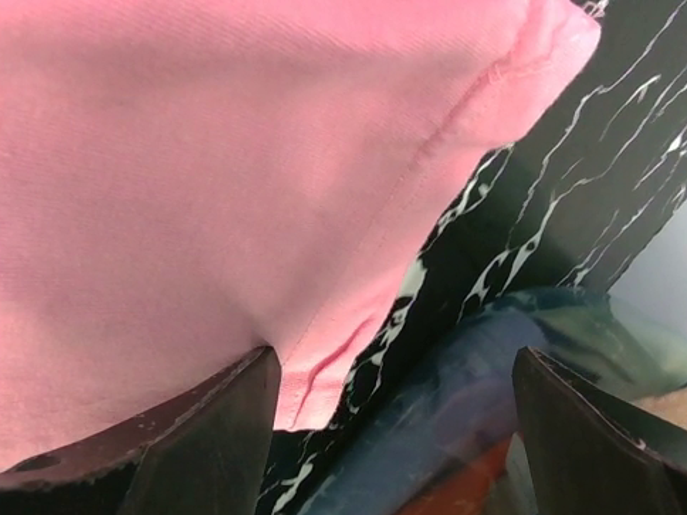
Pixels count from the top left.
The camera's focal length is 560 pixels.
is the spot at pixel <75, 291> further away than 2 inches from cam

Yes.

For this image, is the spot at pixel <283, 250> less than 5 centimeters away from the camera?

No.

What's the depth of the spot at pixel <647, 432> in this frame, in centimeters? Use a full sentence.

Relative to the camera, the spot at pixel <647, 432> sits at a depth of 8.1 centimeters.

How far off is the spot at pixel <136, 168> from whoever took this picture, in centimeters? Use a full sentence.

The distance from the camera to the spot at pixel <136, 168> is 9.6 centimeters.

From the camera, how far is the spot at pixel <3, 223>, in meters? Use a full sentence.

The range from the camera to the spot at pixel <3, 223> is 0.090 meters.

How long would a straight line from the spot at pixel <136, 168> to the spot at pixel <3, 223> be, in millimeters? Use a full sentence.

The distance of the spot at pixel <136, 168> from the spot at pixel <3, 223> is about 21 millimeters.

